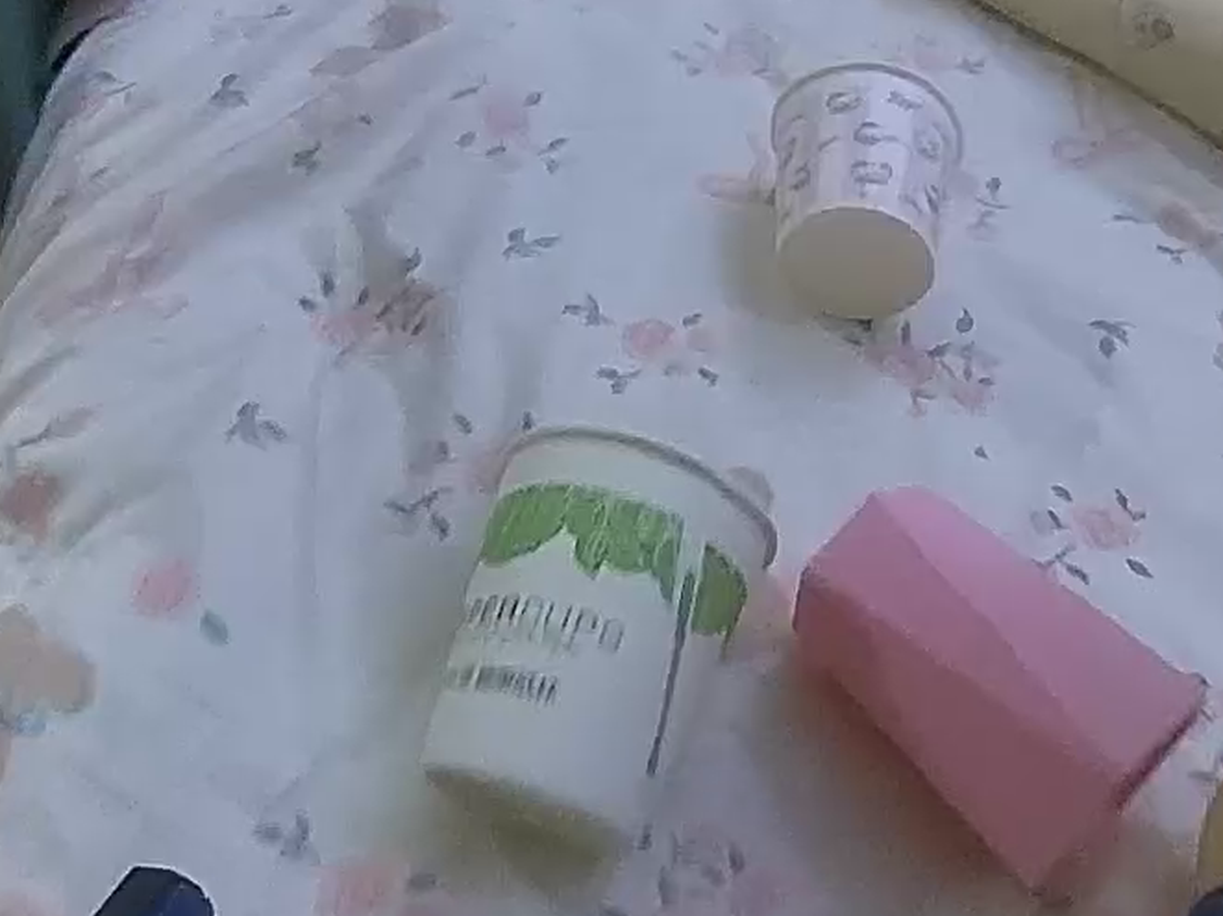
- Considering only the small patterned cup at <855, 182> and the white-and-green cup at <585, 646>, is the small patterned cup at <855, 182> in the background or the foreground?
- The background.
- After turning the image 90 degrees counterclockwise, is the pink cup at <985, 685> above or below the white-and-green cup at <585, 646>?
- Above.
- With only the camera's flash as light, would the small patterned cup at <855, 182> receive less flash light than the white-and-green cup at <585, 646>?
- Yes.
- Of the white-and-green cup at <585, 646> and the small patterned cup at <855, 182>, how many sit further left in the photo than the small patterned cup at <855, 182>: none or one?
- One.
